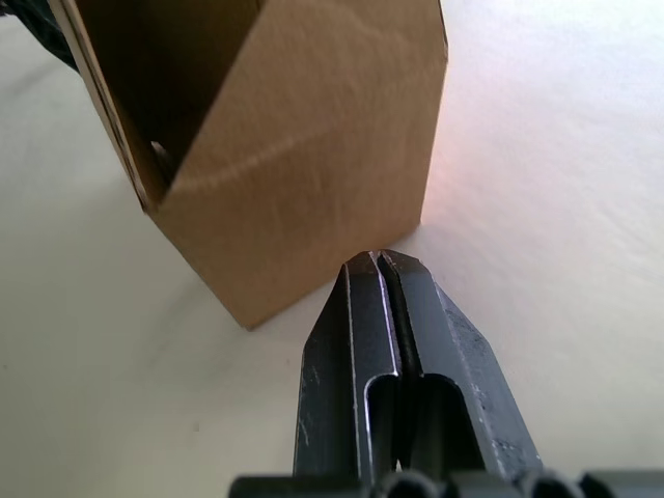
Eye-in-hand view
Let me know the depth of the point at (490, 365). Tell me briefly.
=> The depth is 6.4 centimetres.
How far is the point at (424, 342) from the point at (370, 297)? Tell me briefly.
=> roughly 1.3 centimetres
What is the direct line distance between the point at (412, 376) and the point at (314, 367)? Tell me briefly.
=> About 1.5 centimetres.
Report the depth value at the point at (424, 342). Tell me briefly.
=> Looks like 6.3 centimetres.
